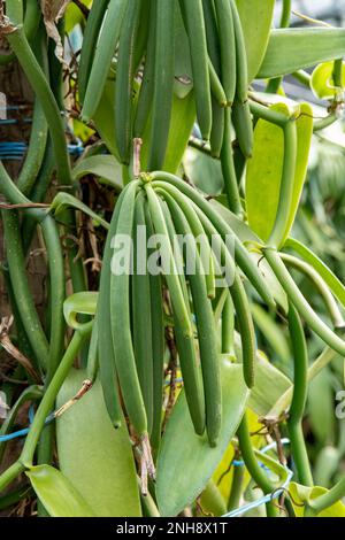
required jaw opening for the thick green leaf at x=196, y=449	4.1 cm
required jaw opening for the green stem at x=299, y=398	1.1 cm
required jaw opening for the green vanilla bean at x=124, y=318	1.1 cm
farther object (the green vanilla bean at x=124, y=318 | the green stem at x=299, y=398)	the green stem
